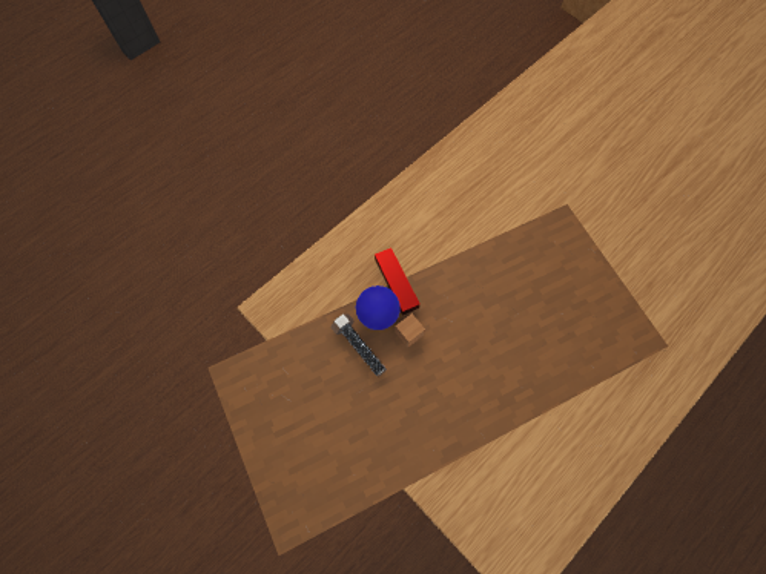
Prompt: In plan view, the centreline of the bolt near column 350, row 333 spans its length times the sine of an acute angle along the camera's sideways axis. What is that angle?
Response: 39°

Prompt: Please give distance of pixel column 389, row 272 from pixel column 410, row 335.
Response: 11.6 cm

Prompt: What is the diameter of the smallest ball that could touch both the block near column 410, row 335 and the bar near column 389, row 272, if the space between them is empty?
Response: 1.2 cm

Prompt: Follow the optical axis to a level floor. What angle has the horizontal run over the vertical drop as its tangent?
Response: 22°

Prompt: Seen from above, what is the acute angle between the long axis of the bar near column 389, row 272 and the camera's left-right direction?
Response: 66°

